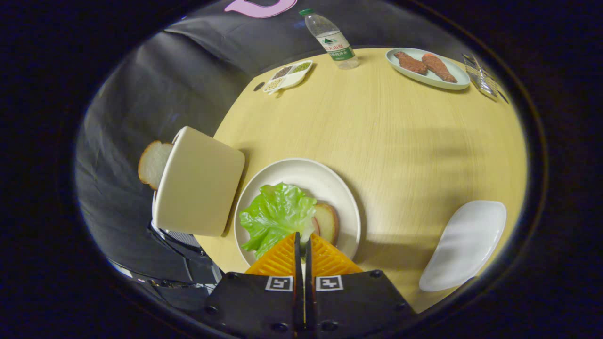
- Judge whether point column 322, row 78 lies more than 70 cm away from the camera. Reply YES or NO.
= NO.
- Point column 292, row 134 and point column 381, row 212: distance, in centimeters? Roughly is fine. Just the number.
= 22
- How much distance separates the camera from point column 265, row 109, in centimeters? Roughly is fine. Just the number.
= 38
